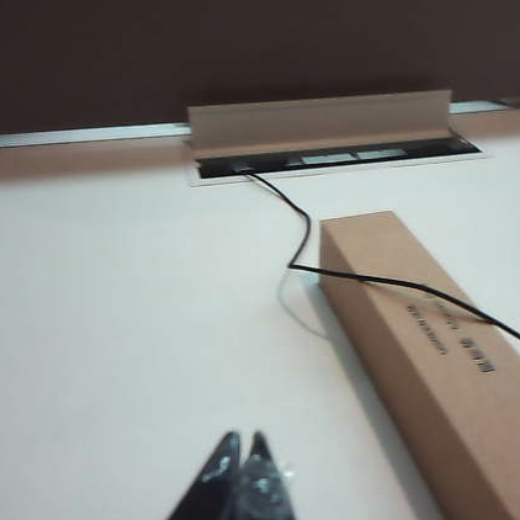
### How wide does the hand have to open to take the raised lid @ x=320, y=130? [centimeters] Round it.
Approximately 7cm.

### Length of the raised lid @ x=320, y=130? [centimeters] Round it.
About 37cm, I think.

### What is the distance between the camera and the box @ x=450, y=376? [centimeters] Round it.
Roughly 32cm.

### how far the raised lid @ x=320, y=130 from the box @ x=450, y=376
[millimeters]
515mm

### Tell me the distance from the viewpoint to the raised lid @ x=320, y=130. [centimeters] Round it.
Roughly 78cm.

